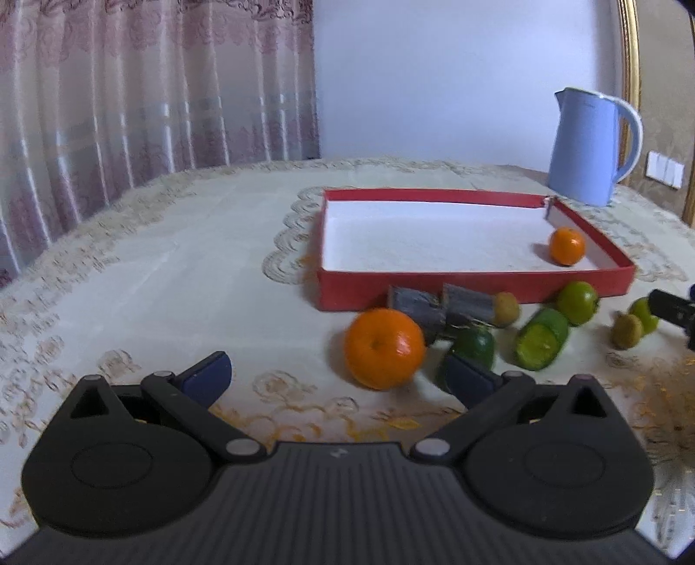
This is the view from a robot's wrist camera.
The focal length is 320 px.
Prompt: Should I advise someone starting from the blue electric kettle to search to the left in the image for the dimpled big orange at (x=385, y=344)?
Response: Yes.

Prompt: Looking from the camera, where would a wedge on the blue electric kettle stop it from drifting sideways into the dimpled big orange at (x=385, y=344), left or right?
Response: Left.

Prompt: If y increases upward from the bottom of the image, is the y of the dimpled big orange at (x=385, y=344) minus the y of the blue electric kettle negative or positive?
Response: Negative.

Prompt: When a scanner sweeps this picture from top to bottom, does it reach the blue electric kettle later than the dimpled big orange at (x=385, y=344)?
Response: No.

